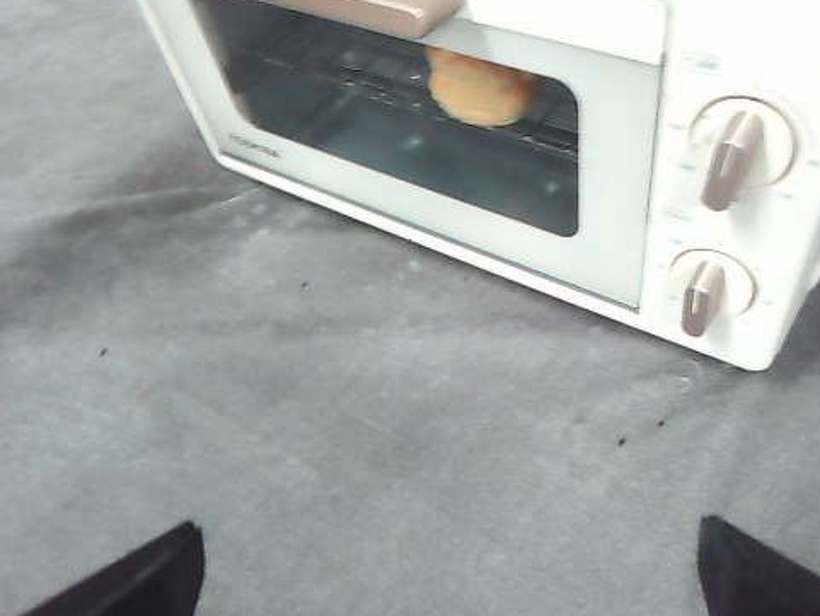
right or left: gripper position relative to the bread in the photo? left
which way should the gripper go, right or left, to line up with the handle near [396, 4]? left
